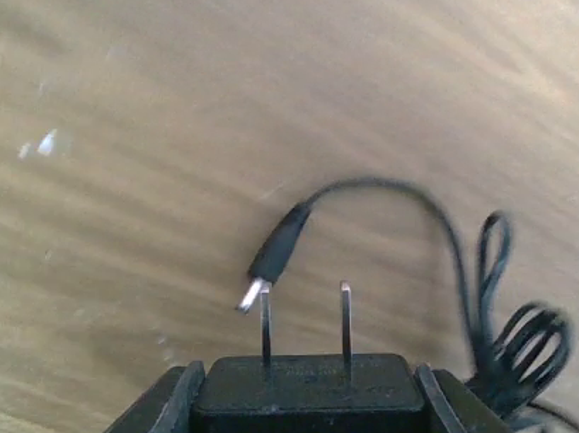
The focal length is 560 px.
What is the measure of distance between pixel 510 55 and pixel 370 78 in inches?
2.49

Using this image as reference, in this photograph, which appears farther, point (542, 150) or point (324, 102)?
point (542, 150)

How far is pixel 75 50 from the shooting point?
14.6 cm

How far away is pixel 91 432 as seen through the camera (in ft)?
0.448

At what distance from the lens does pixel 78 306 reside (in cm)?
13.9

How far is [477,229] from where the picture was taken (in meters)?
0.187

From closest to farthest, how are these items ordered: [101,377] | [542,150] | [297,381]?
[297,381] → [101,377] → [542,150]

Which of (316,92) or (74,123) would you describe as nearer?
(74,123)

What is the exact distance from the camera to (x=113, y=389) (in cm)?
14.0

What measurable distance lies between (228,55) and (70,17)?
0.142 ft

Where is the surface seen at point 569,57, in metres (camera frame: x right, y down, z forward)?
(0.112, -0.063, 0.215)

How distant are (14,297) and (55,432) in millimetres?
34

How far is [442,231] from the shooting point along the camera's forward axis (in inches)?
7.16

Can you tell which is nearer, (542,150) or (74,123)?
(74,123)

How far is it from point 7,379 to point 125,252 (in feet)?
0.130

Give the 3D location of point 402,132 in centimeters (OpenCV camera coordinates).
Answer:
(3.7, -2.8, 18.1)

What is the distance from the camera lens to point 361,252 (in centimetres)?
17.0

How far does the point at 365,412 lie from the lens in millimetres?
81

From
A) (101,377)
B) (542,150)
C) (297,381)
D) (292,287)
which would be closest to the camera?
(297,381)

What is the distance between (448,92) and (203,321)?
11.3 centimetres

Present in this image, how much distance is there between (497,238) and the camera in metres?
0.190

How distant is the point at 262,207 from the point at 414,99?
0.066 m

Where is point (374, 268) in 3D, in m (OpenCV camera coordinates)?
(0.026, 0.016, 0.171)
